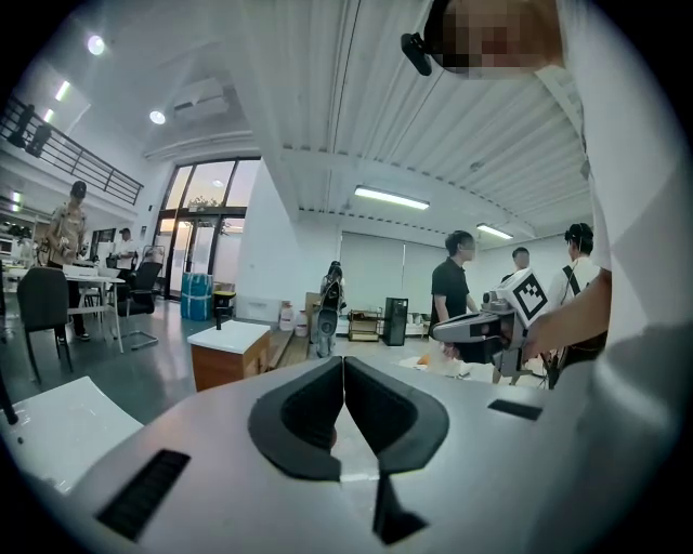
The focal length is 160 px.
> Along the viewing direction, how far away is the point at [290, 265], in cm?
About 379.9 cm from the camera.
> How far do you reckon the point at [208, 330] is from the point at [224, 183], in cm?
approx 532.2 cm
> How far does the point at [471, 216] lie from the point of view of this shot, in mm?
The point at [471, 216] sits about 3037 mm away.
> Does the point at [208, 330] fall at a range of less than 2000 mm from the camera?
yes
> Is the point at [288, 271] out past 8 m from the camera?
no
